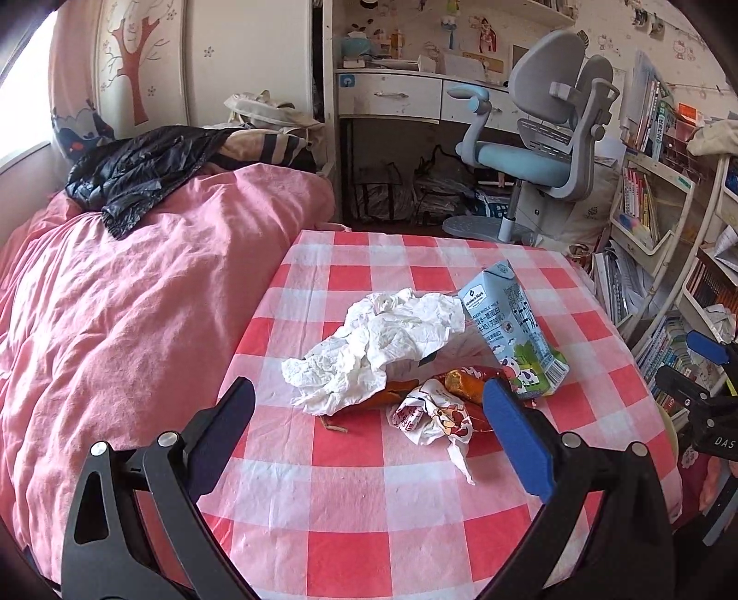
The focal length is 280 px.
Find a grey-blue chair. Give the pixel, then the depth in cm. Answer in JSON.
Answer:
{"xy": [539, 153], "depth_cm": 60.9}

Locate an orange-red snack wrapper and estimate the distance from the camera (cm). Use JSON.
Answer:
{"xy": [466, 383], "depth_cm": 21.5}

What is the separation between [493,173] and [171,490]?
5.707ft

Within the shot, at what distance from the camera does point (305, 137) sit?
850 millimetres

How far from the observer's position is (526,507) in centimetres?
15.5

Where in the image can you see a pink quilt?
(115, 300)

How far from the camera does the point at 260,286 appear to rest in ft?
1.171

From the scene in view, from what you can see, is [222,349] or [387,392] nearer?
[387,392]

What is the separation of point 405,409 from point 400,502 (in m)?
0.079

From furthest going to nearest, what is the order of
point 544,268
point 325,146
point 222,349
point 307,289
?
point 325,146, point 544,268, point 307,289, point 222,349

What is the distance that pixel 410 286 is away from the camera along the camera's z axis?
1.214 feet

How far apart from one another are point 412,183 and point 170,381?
1454mm

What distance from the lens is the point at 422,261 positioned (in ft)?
1.367

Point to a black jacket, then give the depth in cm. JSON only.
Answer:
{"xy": [138, 175], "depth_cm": 49.7}

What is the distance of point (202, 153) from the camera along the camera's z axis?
0.530 meters

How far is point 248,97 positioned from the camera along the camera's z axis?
71.3 cm

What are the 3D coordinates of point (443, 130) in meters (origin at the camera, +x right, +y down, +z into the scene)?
(0.438, -0.978, 1.387)

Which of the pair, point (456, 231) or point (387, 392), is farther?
point (456, 231)

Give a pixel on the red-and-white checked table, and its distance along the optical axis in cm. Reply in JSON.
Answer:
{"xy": [350, 516], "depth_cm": 16.2}

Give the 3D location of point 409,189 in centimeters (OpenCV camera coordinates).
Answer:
(22.4, -57.9, 139.7)

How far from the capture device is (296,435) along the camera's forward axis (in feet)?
0.697

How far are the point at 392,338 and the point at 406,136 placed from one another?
61.46 inches

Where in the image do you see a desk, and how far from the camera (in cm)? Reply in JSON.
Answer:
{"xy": [396, 96], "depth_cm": 89.6}
